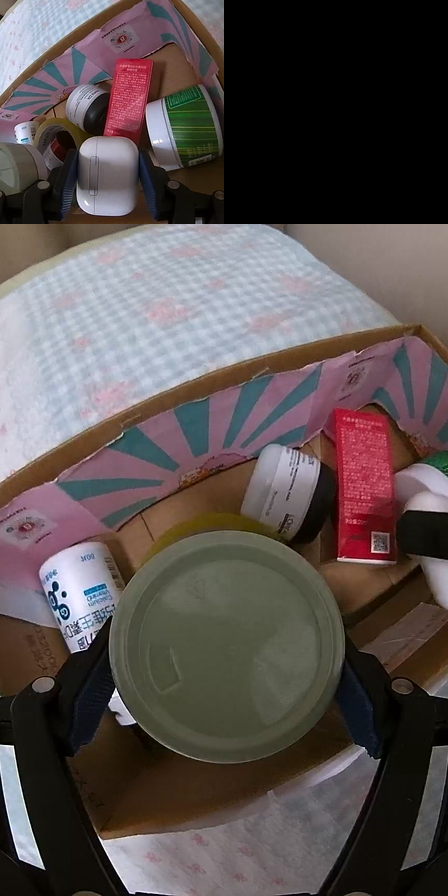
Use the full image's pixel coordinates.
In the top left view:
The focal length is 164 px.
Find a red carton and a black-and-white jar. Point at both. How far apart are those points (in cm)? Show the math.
Red carton: at (129, 101), depth ≈ 16.1 cm
Black-and-white jar: at (87, 108), depth ≈ 17.5 cm
Difference in the image plane ≈ 4.4 cm
Depth difference = 17.5 − 16.1 = 1.4 cm
Total distance = √(difference in the image plane² + depth difference²) = √(4.4² + 1.4²) = 4.6 cm
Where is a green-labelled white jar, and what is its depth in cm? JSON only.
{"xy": [186, 128], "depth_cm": 10.8}
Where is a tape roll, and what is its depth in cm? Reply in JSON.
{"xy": [59, 133], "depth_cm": 20.3}
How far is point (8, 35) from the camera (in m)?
0.403
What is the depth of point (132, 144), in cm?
11.2
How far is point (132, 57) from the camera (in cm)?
17.8
